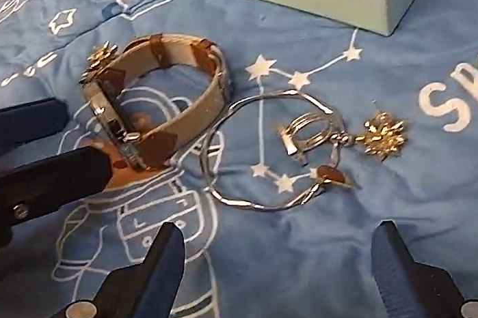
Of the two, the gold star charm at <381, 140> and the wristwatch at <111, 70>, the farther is the wristwatch.
